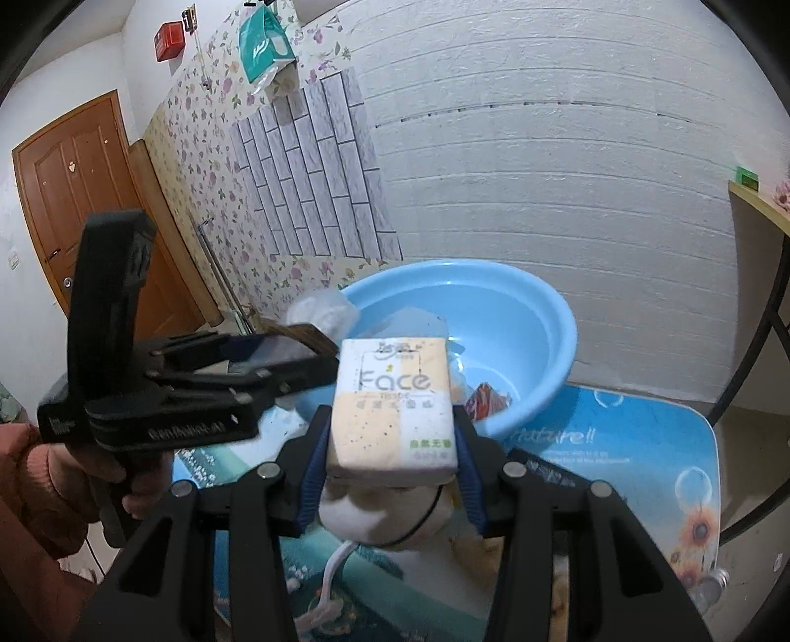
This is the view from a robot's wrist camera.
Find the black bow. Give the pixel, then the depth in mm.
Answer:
I can't answer that: there isn't a black bow in the photo.
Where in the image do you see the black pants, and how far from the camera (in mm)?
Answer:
I can't find the black pants in this picture.
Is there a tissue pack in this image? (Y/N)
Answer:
Y
